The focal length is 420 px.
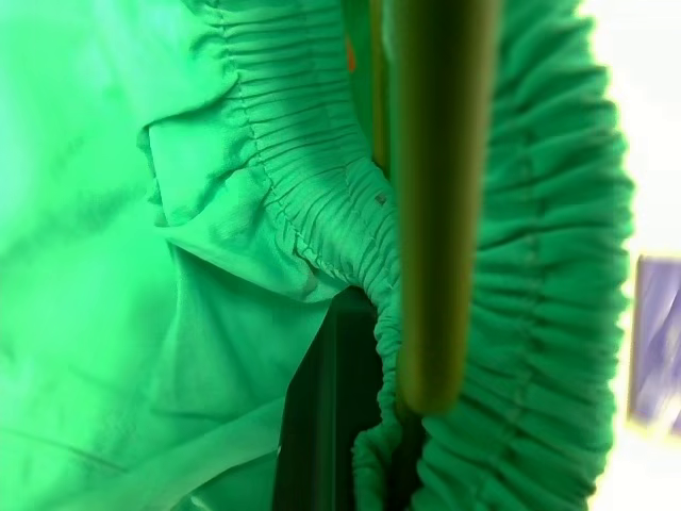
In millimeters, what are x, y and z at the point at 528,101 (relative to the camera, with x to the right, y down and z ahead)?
(31, -26, 68)

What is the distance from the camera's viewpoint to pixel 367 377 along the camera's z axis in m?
0.068

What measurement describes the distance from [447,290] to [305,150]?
4.3 centimetres

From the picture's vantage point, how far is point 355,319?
0.074 metres

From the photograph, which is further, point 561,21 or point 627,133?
point 627,133

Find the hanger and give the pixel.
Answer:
(436,193)

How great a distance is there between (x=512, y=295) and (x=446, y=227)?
0.018m

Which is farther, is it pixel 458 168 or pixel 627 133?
pixel 627 133

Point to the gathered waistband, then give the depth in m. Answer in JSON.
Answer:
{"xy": [309, 203], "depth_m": 0.090}

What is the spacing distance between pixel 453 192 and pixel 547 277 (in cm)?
2.2

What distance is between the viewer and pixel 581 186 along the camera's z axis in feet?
0.208

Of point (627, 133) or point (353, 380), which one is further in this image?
point (627, 133)

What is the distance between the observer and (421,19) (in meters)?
0.056

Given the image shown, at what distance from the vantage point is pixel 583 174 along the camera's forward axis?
6.3cm

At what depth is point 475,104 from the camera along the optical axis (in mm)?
63

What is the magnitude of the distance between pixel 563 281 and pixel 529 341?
0.012 metres

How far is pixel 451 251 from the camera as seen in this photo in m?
0.071

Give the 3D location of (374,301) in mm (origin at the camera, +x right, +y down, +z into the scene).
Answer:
(7, 8, 79)

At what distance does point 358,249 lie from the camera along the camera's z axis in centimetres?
8.1
